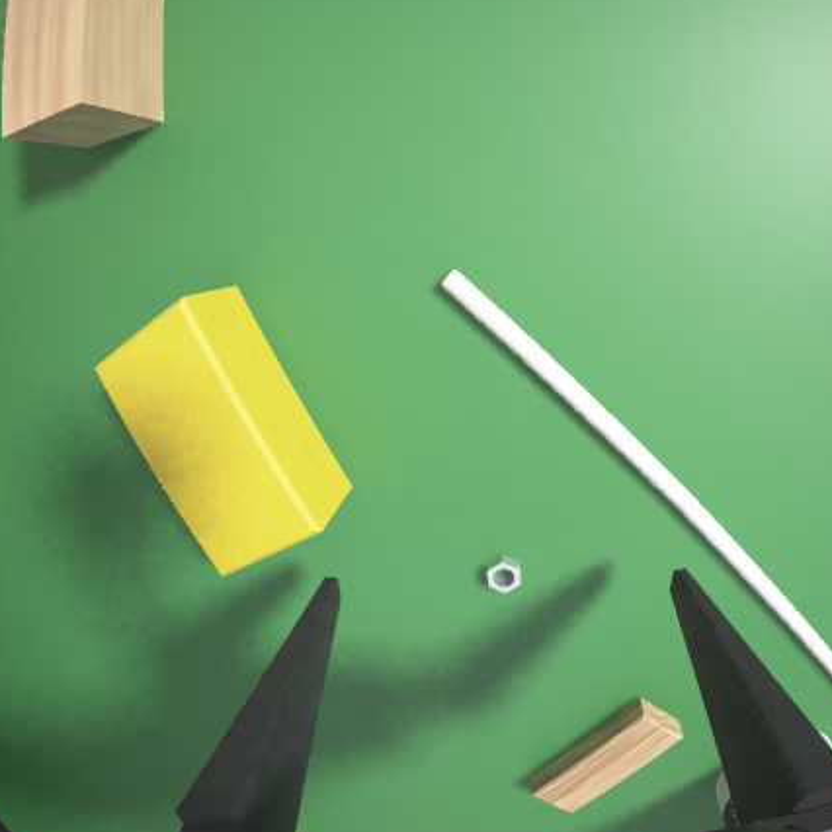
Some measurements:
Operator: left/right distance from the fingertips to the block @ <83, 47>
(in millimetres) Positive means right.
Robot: -106
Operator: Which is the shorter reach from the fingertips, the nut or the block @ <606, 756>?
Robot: nut
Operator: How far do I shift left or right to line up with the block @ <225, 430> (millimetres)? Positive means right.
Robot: -70
